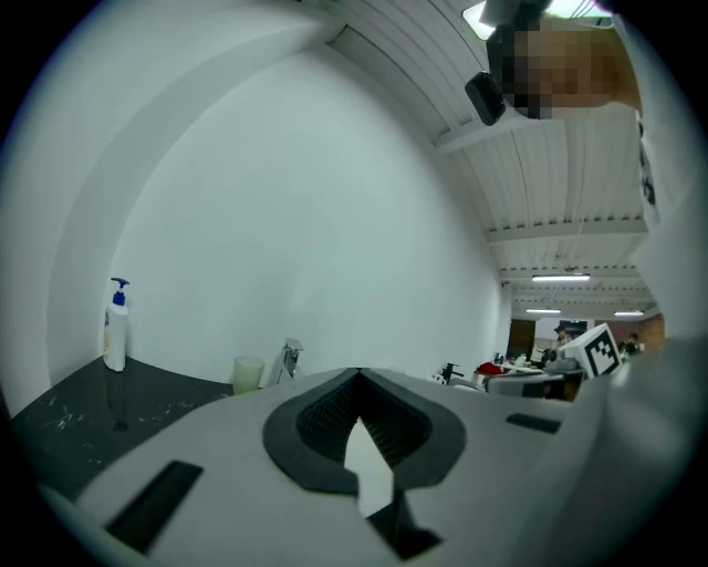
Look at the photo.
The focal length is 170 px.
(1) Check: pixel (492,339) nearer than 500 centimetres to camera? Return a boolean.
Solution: True
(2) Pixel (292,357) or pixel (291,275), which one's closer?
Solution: Pixel (292,357).
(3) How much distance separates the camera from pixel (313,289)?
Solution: 55.2 centimetres.
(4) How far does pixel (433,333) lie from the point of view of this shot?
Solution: 102.3 centimetres.
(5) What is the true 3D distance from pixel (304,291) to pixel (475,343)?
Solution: 206.7 centimetres.
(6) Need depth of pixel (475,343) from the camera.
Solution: 167.0 centimetres.
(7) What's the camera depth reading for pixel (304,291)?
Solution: 53.4 centimetres.
